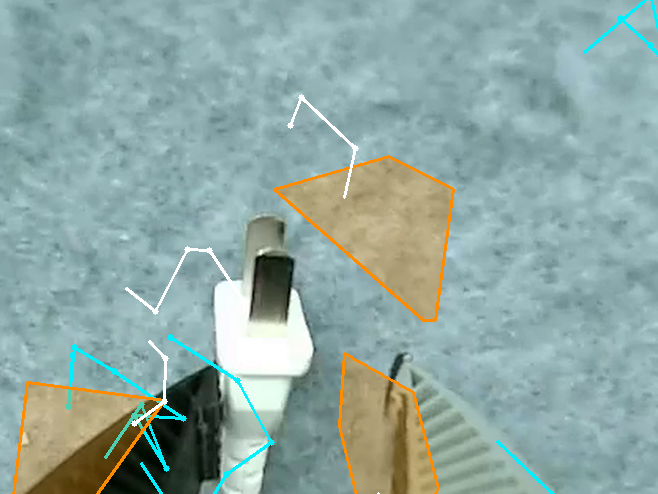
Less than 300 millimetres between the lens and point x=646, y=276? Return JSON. {"result": true}
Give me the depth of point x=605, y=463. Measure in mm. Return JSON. {"result_mm": 151}
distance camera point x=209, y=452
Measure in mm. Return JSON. {"result_mm": 118}
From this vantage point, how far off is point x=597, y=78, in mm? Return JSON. {"result_mm": 118}
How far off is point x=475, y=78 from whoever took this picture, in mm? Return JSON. {"result_mm": 115}
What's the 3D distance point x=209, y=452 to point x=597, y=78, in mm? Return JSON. {"result_mm": 87}
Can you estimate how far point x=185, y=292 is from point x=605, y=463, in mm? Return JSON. {"result_mm": 93}
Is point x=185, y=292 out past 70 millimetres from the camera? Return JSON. {"result": true}
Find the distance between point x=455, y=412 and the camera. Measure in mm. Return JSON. {"result_mm": 112}
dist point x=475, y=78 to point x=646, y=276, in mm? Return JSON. {"result_mm": 50}
